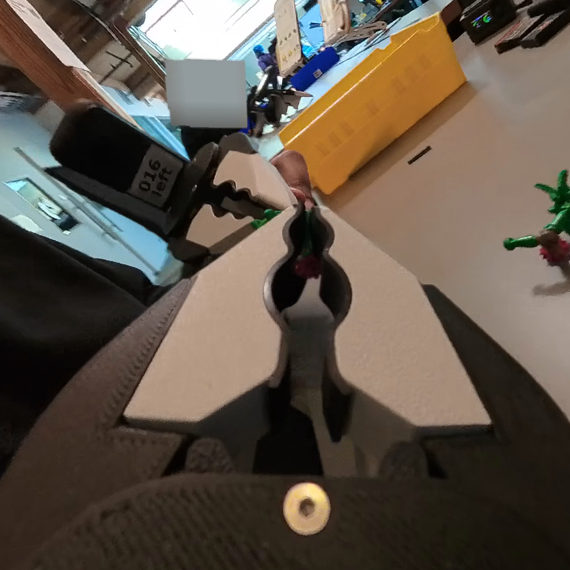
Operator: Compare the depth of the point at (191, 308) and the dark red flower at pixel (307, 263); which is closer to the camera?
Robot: The point at (191, 308), I think.
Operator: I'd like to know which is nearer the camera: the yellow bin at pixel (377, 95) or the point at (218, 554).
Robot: The point at (218, 554) is the nearer one.
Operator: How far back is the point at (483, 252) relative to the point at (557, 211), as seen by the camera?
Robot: Roughly 5.5 cm farther from the camera.
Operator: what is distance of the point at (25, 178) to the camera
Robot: I'd estimate 467.1 cm.
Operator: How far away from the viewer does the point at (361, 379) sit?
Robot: 7.3 cm, roughly.
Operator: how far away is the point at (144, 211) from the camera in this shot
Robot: Roughly 50.1 cm from the viewpoint.
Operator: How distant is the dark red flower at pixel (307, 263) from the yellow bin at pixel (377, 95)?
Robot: Straight line: 46.9 cm.
